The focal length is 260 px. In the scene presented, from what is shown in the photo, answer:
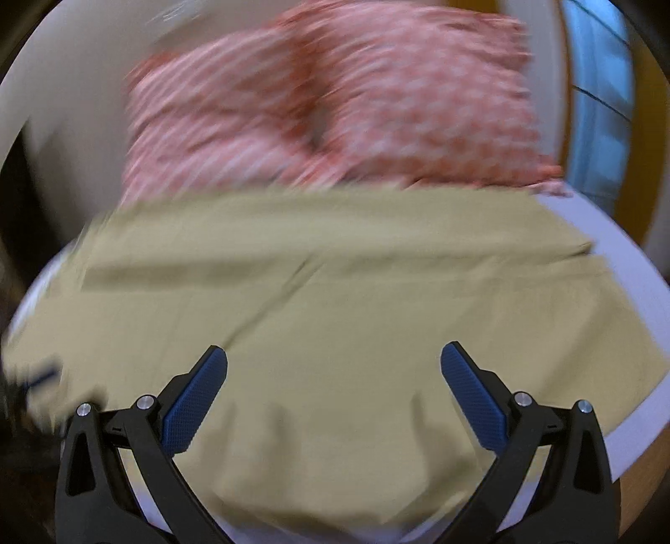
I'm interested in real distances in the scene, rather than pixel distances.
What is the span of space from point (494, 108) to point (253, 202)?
0.380 meters

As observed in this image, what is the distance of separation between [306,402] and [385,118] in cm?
36.1

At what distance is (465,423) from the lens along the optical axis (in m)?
0.111

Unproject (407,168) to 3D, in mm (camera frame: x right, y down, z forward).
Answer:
(105, -152, 344)

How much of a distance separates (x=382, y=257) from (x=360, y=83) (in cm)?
29.6

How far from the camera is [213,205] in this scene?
0.357m

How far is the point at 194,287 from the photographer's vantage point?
22.4 centimetres

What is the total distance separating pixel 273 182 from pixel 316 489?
399 mm

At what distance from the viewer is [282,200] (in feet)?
1.011

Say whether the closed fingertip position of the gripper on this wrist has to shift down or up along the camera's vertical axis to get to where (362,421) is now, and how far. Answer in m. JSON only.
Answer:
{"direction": "down", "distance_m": 0.045}

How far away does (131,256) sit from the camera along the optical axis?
25.5 centimetres

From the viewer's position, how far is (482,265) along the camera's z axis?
0.202 metres

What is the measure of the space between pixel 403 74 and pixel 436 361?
1.217 ft

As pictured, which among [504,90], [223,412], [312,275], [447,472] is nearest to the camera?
[447,472]

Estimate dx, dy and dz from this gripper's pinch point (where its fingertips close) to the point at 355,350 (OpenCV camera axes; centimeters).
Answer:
(1.2, 1.4, 3.2)

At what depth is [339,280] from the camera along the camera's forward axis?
0.687 feet

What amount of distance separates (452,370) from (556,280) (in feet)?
0.610

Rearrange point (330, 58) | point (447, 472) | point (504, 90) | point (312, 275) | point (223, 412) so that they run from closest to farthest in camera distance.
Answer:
point (447, 472)
point (223, 412)
point (312, 275)
point (504, 90)
point (330, 58)

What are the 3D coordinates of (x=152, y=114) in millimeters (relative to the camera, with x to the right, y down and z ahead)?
(-385, -334, 364)

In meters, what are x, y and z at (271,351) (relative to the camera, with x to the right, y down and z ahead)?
(-0.043, 0.054, 0.166)

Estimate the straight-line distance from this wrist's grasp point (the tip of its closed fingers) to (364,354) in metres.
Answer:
0.038

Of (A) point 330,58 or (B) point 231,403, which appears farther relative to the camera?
(A) point 330,58

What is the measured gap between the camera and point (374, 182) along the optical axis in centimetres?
36.4

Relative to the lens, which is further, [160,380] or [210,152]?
[210,152]

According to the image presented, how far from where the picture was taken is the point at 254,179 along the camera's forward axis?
0.383 m

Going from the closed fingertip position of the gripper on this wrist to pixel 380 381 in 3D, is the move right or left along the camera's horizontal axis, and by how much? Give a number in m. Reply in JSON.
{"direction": "right", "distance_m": 0.026}

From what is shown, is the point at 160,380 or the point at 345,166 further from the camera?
the point at 345,166
